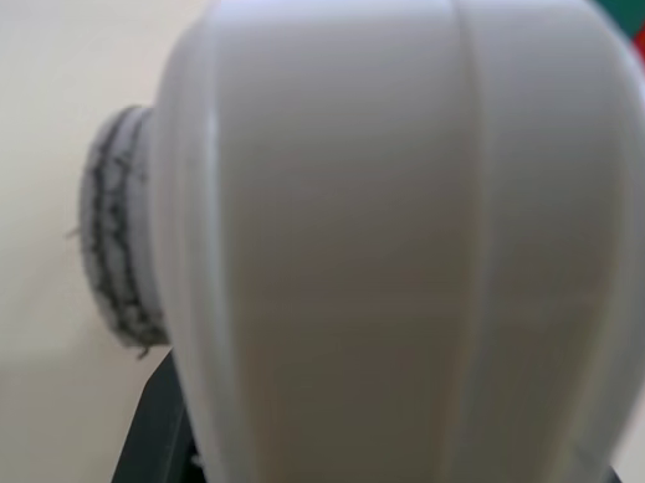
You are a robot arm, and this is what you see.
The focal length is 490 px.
1. How far off is point [267, 237] from whoever took this picture? [cm] Round it. Don't use digits.
Five centimetres.
2. Is the separation between point [446, 80] and the camera under 8 centimetres? Answer yes or no.
Yes.
3. How far does the camera sit from point [154, 385]? [cm] Round it. Don't use digits.
Seven centimetres.
4. Check whether the distance from the camera to point [486, 332] is below 3.1 centimetres. Answer yes or no.
No.
5. What is the depth value of point [155, 415]? [cm] Round it. Don't use digits.
Seven centimetres.
6. Camera-to-point [288, 411] range? [cm] Round it. Don't use digits.
Six centimetres.
7. Point [506, 35] — depth? [cm] Round it. Don't use digits.
Six centimetres.
